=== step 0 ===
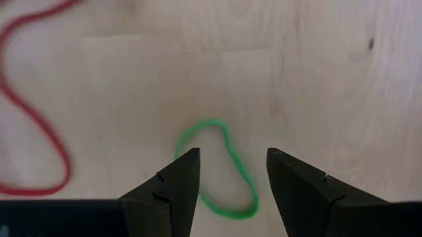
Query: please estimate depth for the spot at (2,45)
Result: 9.5 cm.
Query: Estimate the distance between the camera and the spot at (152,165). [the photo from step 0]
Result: 12.3 cm.
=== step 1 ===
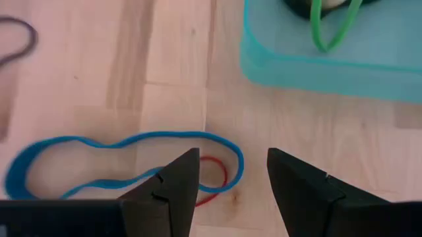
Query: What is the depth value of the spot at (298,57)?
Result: 15.9 cm.
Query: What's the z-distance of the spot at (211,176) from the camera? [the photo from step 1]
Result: 15.0 cm.
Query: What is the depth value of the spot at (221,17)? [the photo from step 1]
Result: 16.3 cm.
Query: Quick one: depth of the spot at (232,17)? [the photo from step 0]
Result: 10.5 cm.
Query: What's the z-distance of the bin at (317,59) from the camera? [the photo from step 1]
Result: 15.9 cm.
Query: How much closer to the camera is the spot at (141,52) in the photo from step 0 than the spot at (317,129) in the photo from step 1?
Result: 5.0 cm.
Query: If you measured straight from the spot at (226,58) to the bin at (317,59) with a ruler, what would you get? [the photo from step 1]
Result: 6.7 cm.
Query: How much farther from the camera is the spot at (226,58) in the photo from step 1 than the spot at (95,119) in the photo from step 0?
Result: 4.9 cm.
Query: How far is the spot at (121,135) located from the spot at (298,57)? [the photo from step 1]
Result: 14.2 cm.
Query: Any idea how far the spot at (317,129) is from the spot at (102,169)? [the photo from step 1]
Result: 15.7 cm.
